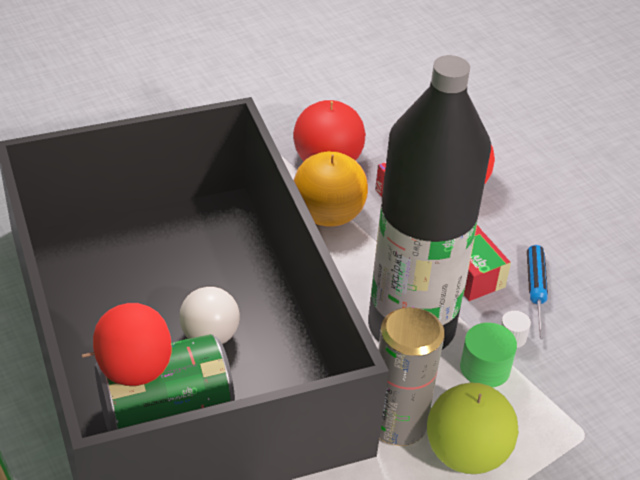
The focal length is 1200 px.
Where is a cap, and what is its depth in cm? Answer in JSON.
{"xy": [517, 325], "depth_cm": 116.2}
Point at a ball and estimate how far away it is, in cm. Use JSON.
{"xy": [209, 314], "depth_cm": 111.2}
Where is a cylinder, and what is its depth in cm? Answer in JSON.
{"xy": [488, 354], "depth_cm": 111.5}
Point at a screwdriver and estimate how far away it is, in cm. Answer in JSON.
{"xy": [537, 279], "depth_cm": 121.5}
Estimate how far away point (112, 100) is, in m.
1.417
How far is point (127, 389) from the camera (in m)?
1.022
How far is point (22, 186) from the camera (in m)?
1.208
